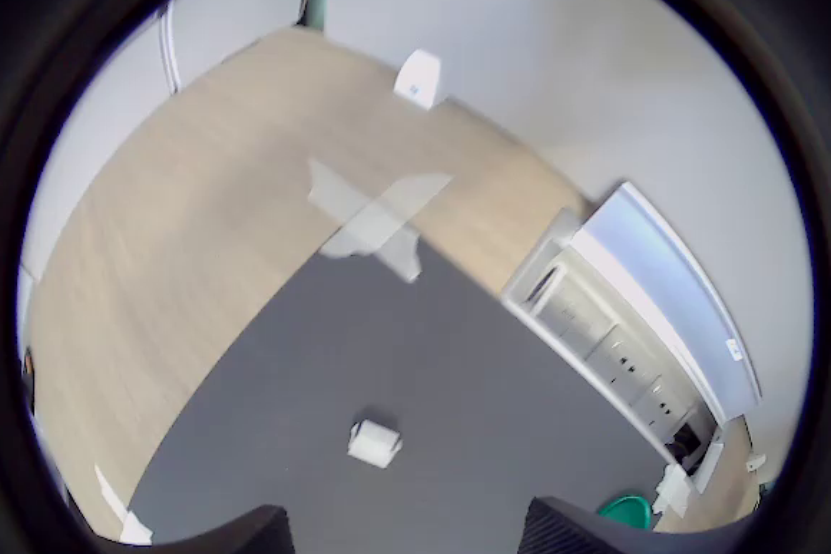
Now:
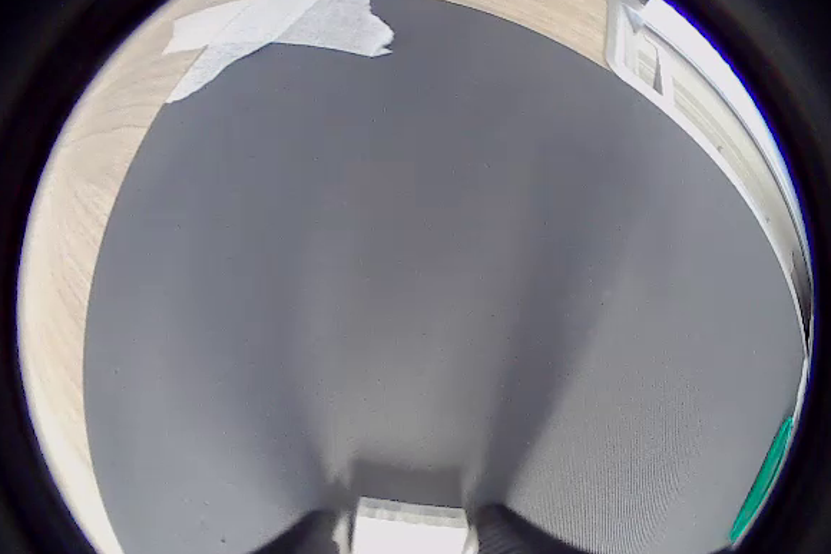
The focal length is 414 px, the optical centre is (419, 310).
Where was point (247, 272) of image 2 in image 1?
[351, 342]
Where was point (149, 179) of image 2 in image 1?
[311, 287]
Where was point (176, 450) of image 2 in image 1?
[293, 393]
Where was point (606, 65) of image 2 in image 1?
[501, 300]
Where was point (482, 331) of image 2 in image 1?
[416, 381]
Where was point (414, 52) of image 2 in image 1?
[423, 283]
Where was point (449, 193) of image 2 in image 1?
[418, 339]
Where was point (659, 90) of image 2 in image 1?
[530, 304]
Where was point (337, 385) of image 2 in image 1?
[370, 384]
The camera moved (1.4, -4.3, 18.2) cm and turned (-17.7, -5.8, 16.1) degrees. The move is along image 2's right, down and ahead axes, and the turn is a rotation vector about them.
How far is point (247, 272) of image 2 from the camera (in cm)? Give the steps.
Match in image 1: (351, 342)
Lens distortion: too large to triangulate
Depth by eye: about 7.5 cm
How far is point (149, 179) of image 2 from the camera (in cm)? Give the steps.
Match in image 1: (311, 287)
Lens distortion: too large to triangulate
Depth by eye: about 7.4 cm
